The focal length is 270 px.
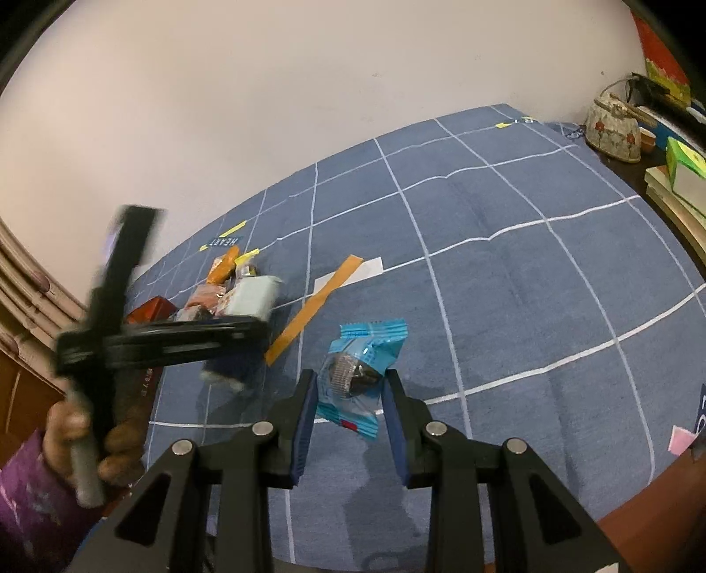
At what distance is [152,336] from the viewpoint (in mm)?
122

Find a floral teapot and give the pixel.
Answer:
(613,128)

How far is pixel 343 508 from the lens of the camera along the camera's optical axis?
14.2 centimetres

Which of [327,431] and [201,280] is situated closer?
[327,431]

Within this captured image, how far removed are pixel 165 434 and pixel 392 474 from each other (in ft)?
0.921

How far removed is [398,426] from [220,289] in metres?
0.321

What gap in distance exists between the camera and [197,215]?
0.580 meters

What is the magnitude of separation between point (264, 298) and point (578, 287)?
0.884ft

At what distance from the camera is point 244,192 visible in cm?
54.5

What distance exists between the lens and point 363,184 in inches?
14.36

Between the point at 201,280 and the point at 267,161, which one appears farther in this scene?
the point at 267,161

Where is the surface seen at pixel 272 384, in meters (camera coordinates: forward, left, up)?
(0.229, 0.068, -0.071)

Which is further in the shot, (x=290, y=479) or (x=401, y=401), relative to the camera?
(x=401, y=401)

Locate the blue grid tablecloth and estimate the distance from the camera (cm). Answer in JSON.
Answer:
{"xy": [507, 308], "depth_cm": 17.4}

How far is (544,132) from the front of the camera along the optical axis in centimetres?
26.6

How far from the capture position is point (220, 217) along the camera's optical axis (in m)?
0.587

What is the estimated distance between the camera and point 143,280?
2.179 ft

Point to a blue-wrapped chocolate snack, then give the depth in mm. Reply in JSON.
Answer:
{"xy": [360, 375], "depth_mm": 110}

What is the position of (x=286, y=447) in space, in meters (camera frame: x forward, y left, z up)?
(0.072, 0.018, -0.042)

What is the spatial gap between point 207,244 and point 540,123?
2.241 feet
